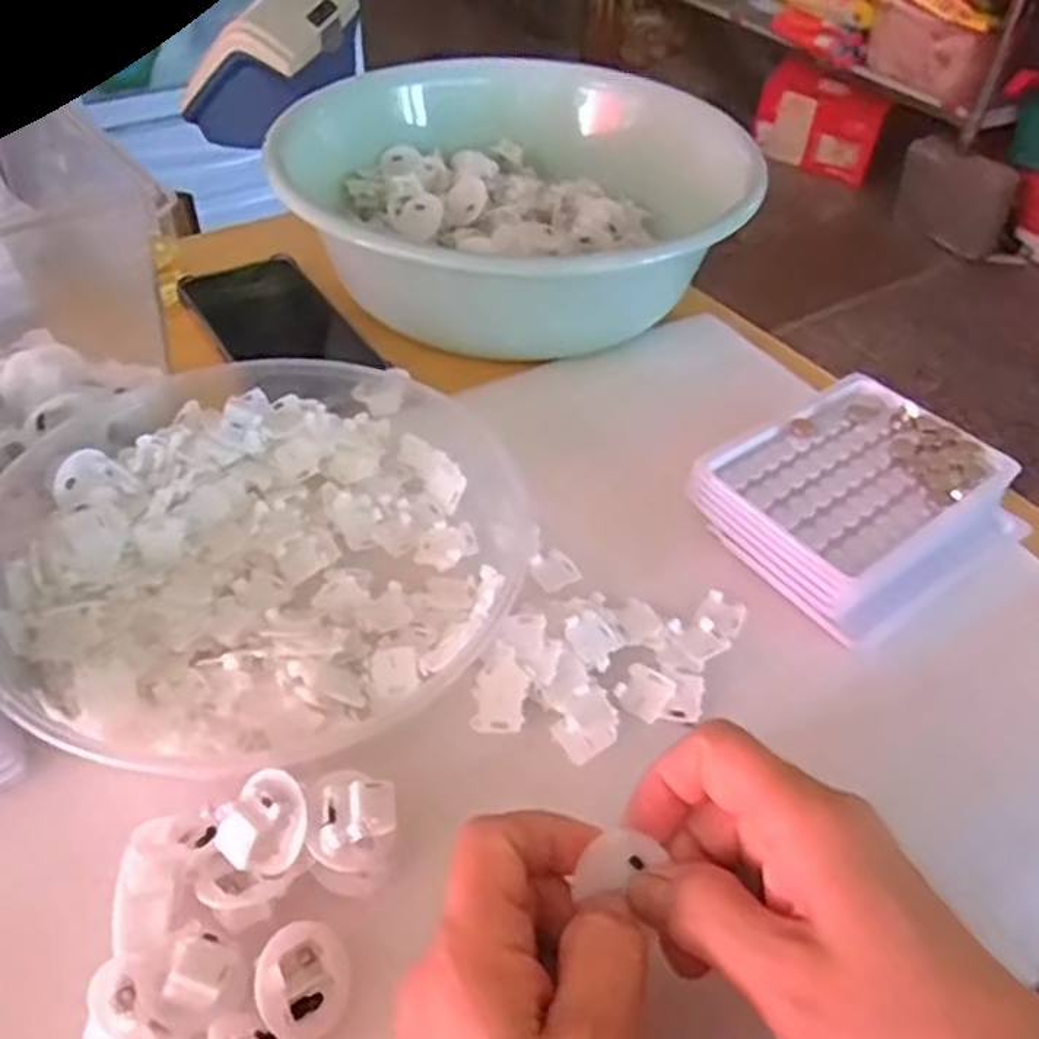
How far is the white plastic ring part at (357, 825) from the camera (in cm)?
29.7
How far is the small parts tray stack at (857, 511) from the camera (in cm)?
42.1
